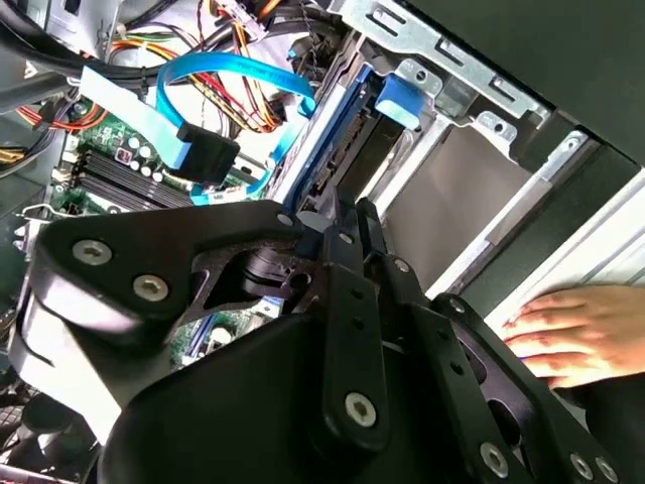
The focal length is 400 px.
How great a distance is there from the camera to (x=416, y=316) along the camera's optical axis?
98 mm

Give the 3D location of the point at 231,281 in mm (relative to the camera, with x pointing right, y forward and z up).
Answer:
(-25, 109, -11)

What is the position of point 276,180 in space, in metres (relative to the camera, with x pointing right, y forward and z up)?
(-0.025, 0.224, 0.033)

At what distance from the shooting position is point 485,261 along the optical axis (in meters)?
0.164

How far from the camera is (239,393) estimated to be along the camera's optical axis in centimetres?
6.5

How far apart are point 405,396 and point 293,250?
0.050 m

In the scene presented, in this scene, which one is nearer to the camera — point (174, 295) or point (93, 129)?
point (174, 295)

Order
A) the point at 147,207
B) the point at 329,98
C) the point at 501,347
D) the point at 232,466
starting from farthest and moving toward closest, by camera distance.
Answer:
the point at 147,207 > the point at 329,98 > the point at 501,347 > the point at 232,466

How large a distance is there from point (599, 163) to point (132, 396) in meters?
0.157

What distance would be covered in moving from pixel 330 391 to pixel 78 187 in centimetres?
32.1

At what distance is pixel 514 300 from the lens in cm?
39.5

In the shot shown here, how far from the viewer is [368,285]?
0.098 metres

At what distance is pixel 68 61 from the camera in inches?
8.00

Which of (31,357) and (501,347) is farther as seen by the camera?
(501,347)

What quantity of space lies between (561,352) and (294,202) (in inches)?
12.72

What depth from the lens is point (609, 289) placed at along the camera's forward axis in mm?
370

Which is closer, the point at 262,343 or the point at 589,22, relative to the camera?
the point at 262,343

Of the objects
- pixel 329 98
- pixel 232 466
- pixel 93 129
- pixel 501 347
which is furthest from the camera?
pixel 93 129

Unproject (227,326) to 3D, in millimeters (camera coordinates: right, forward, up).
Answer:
(-93, 395, -85)

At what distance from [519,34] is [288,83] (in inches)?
4.00

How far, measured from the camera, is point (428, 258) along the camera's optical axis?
9.20 inches

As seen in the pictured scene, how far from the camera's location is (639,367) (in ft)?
1.159
